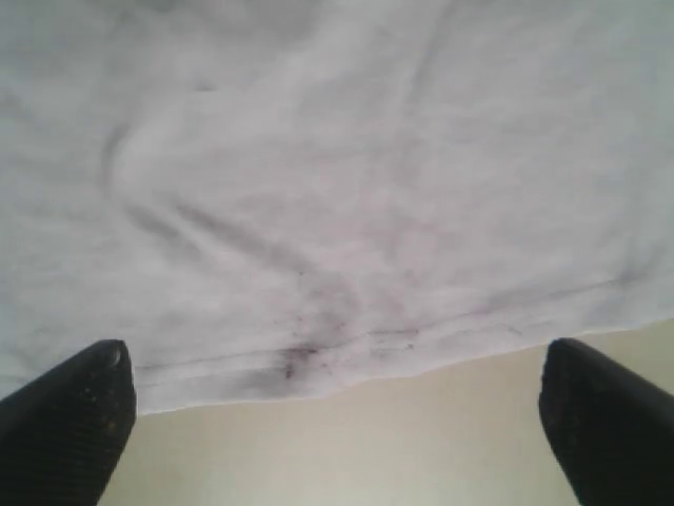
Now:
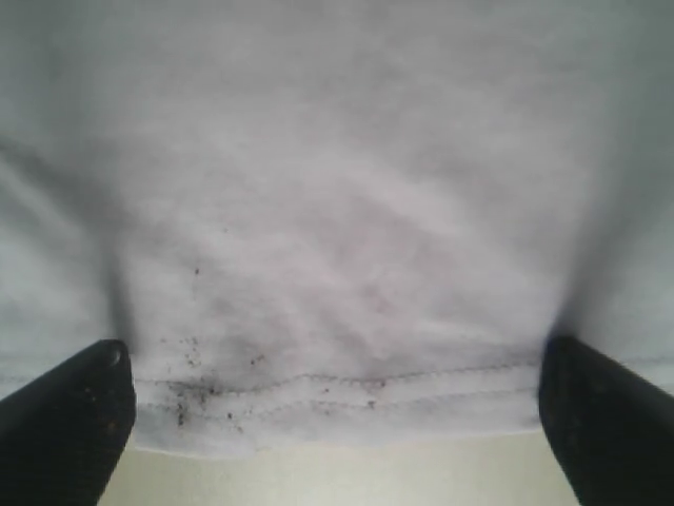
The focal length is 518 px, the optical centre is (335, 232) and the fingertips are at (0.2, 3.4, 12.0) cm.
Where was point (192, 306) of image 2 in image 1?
[297, 296]
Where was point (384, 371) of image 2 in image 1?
[417, 323]
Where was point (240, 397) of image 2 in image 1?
[330, 352]
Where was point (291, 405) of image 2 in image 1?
[359, 353]
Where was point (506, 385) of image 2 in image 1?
[493, 321]
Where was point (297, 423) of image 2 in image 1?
[363, 365]
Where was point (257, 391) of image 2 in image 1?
[339, 346]
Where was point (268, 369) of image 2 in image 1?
[345, 331]
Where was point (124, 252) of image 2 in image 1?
[252, 266]
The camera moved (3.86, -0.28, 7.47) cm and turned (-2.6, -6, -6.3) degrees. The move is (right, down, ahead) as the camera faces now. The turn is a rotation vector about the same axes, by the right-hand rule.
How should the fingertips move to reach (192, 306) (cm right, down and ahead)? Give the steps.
Same point in image 1: (297, 296)
Lens distortion: small
With the camera's turn undone = (297, 296) rotated by (2.6, 6, 6.3) degrees = (346, 271)
Shift in x = 346 - 192 = 154 px
Pixels from centre = 346 - 335 = 11 px
Depth = (focal length × move right - pixels from centre × move ahead) / shift = (518 × 3.86 - 11 × 7.47) / 154 = (1999.48 - 82.17) / 154 = 1917.31 / 154 = 12.5 cm
Right of the camera = (x - centre x) × depth / focal length = (192 - 335) × 12.5 / 518 = -3.5 cm
Down from the camera = (y - centre y) × depth / focal length = (306 - 232) × 12.5 / 518 = 1.8 cm
Offset = (right, down, depth) - fingertips = (-3.5, 1.8, 12.5) - (0.2, 3.4, 12.0) = (-3.7, -1.6, 0.5) cm
Between the fingers? maybe
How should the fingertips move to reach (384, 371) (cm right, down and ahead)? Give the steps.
Same point in image 1: (417, 323)
Lens distortion: small
With the camera's turn undone = (417, 323) rotated by (2.6, 6, 6.3) degrees = (463, 312)
Shift in x = 463 - 384 = 79 px
Pixels from centre = 463 - 335 = 128 px
Depth = (focal length × move right - pixels from centre × move ahead) / shift = (518 × 3.86 - 128 × 7.47) / 79 = (1999.48 - 956.16) / 79 = 1043.32 / 79 = 13.2 cm
Right of the camera = (x - centre x) × depth / focal length = (384 - 335) × 13.2 / 518 = 1.2 cm
Down from the camera = (y - centre y) × depth / focal length = (371 - 232) × 13.2 / 518 = 3.5 cm
Offset = (right, down, depth) - fingertips = (1.2, 3.5, 13.2) - (0.2, 3.4, 12.0) = (1.0, 0.1, 1.2) cm
Between the fingers? maybe
